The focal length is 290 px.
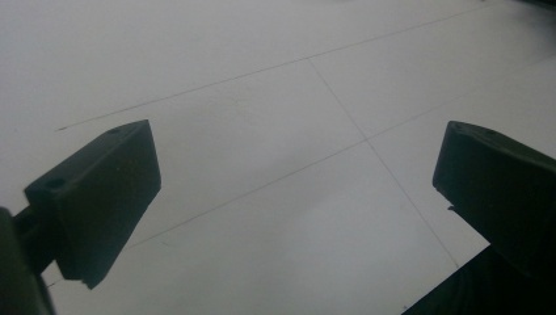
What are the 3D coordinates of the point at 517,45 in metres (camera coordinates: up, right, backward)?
(0.128, 0.271, -0.321)

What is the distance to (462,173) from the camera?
0.266 feet

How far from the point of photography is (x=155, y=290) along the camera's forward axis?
0.504 feet

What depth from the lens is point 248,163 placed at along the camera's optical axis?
0.20 metres

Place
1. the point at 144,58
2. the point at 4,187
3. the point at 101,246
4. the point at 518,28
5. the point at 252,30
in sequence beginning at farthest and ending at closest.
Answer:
the point at 518,28 → the point at 252,30 → the point at 144,58 → the point at 4,187 → the point at 101,246

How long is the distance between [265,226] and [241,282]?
36 mm

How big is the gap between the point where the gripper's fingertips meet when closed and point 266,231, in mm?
89

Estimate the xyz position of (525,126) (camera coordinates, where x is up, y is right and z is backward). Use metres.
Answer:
(0.029, 0.230, -0.263)

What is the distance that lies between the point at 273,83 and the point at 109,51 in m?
0.13

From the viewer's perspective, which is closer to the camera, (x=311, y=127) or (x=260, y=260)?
(x=260, y=260)

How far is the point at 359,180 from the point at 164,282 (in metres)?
0.14

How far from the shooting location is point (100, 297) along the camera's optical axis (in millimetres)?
148

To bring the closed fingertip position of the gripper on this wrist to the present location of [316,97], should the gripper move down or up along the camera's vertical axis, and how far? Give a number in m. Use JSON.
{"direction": "up", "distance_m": 0.045}

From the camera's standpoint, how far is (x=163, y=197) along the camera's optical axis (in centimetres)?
17.7

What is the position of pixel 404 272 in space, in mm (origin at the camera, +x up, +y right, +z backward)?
(-74, 81, -182)

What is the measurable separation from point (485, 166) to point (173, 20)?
26.0cm

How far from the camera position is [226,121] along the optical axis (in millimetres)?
211

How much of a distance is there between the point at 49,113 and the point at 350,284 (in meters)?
0.23

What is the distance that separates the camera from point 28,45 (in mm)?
211

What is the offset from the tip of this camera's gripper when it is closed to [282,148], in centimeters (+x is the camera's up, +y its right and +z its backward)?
(0.2, -0.1, -10.1)

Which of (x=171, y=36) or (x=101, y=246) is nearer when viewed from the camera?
(x=101, y=246)

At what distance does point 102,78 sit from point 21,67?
2.12 inches

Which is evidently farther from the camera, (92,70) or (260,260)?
(92,70)

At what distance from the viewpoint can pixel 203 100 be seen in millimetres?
216

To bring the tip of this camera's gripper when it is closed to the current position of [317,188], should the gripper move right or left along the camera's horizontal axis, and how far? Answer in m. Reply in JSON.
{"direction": "right", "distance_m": 0.023}

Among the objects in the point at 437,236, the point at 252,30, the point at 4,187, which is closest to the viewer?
the point at 4,187

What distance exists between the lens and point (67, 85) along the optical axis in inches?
7.94
